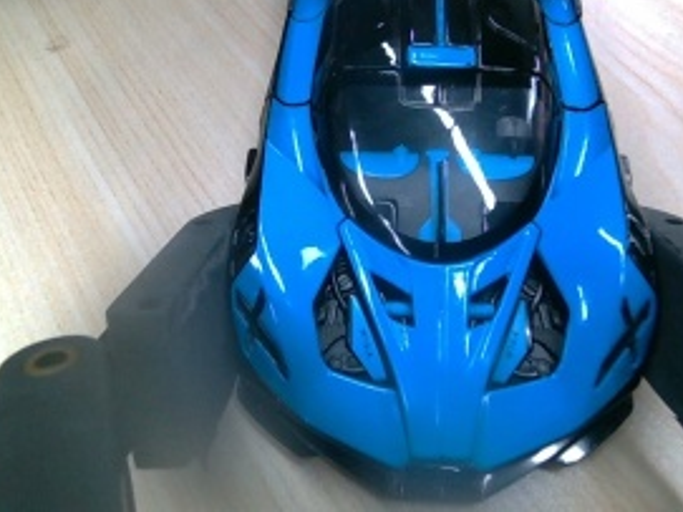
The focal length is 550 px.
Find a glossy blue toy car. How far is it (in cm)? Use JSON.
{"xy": [444, 303], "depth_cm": 7.4}
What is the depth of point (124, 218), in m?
0.117
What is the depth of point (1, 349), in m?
0.102
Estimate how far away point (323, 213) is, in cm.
7.9
